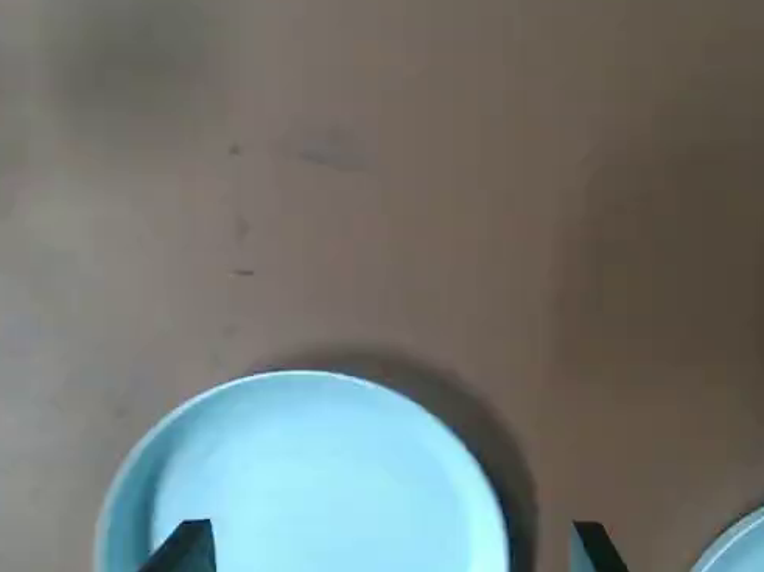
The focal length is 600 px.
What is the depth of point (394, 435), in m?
0.283
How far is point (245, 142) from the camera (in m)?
0.273
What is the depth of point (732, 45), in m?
0.276
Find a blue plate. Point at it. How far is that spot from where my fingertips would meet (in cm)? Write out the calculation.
Where the fingertips would meet: at (396, 527), depth ≈ 15.6 cm
Blue plate: at (360, 532), depth ≈ 28.9 cm
Ahead = object depth − fingertip depth = 28.9 − 15.6 = 13.3 cm
Right of the fingertips ≈ -2.5 cm
Down from the fingertips ≈ 4.9 cm
Total distance = √(ahead² + right² + down²) = √(13.3² + (-2.5)² + 4.9²) = 14.4 cm
